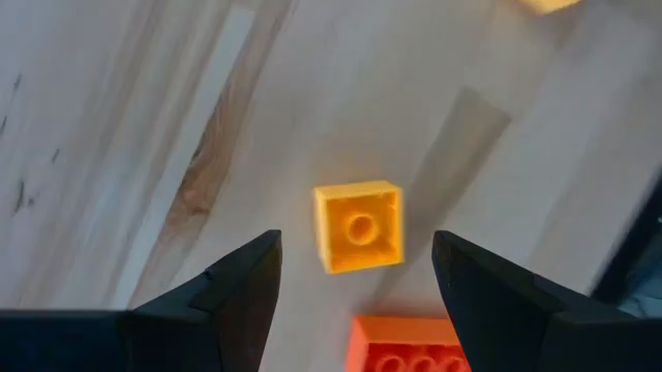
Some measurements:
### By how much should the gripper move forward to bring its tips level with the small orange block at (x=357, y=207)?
2.7 centimeters

